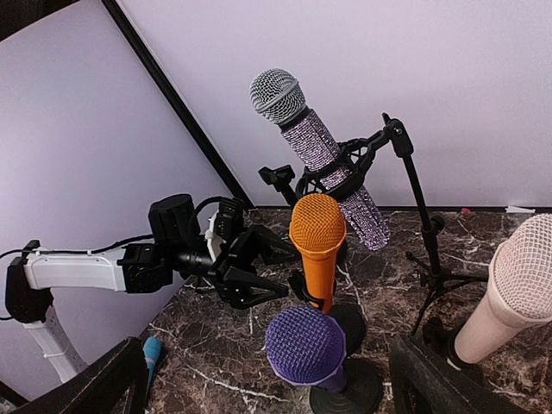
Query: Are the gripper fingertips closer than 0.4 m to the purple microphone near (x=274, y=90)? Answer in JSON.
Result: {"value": true}
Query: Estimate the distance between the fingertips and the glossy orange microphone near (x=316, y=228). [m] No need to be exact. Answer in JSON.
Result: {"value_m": 0.15}
